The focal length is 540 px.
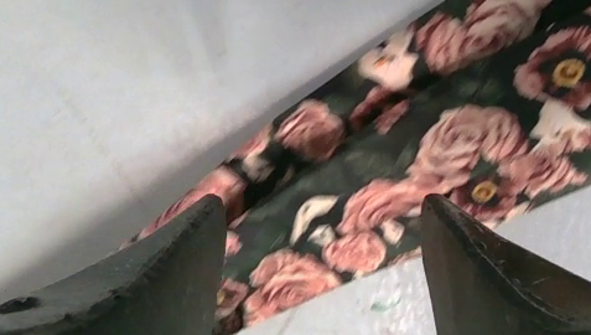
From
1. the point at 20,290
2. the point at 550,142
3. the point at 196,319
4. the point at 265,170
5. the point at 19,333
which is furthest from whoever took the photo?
the point at 20,290

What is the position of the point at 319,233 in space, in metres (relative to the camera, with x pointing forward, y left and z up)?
(0.177, -0.008, -0.022)

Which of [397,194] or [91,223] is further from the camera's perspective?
[91,223]

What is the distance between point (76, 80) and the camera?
16.7 cm

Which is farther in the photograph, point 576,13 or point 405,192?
point 405,192

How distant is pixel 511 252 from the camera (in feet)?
0.315

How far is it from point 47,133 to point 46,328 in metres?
0.133

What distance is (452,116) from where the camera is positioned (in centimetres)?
14.4

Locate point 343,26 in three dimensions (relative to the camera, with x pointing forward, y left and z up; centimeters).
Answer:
(14.3, -1.3, 3.8)

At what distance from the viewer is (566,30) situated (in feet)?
0.398

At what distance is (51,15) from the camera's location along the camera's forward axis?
0.155m

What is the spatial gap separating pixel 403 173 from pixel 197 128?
0.216 feet

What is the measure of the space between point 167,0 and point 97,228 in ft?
0.323

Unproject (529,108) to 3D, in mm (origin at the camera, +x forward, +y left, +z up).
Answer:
(138, -62, 16)

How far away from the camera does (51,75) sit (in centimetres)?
16.7

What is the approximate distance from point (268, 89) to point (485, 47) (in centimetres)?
6.3

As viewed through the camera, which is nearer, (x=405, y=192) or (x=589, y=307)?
(x=589, y=307)

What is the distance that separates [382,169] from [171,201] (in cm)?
7.8

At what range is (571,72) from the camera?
128 millimetres

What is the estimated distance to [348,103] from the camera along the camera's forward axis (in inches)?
6.00

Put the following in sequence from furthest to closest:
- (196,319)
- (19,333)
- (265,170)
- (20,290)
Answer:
(20,290)
(265,170)
(196,319)
(19,333)

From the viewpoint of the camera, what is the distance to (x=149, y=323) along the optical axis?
0.089 meters

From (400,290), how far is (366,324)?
24 mm
